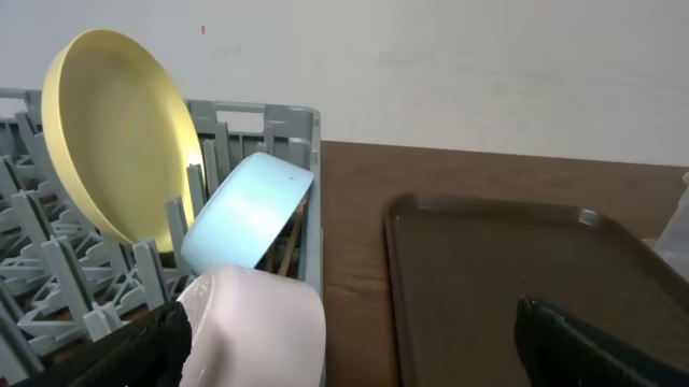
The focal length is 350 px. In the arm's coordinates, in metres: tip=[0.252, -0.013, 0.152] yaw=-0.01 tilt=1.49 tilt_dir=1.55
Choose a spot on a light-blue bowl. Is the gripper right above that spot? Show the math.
Light-blue bowl: pixel (244, 215)
Spot straight below the gripper: below the image
Offset right in the image: about -0.059 m
Offset up in the image: about 0.119 m
Image right, in the arm's axes = (cos(yaw), sin(yaw)) = (cos(-0.01), sin(-0.01)) = (1.000, -0.010)
Image up, in the arm's axes = (-sin(yaw), cos(yaw)) = (0.010, 1.000)
Move = offset right * image right + offset up * image up = -0.059 * (1.000, -0.010) + 0.119 * (0.010, 1.000) = (-0.058, 0.120) m
Goal = tip + move = (0.252, -0.013) + (-0.058, 0.120) = (0.194, 0.107) m
Length of the move = sqrt((-0.058)^2 + 0.120^2) = 0.133 m
Lined up (within 0.02 m)? 0.133 >= 0.02, so no
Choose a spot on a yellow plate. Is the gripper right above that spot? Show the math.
Yellow plate: pixel (118, 125)
Spot straight below the gripper: below the image
Offset right in the image: about -0.189 m
Offset up in the image: about 0.214 m
Image right, in the arm's axes = (cos(yaw), sin(yaw)) = (cos(-0.01), sin(-0.01)) = (1.000, -0.010)
Image up, in the arm's axes = (-sin(yaw), cos(yaw)) = (0.010, 1.000)
Move = offset right * image right + offset up * image up = -0.189 * (1.000, -0.010) + 0.214 * (0.010, 1.000) = (-0.187, 0.216) m
Goal = tip + move = (0.252, -0.013) + (-0.187, 0.216) = (0.065, 0.203) m
Length of the move = sqrt((-0.187)^2 + 0.216^2) = 0.286 m
Lined up (within 0.02 m)? 0.286 >= 0.02, so no
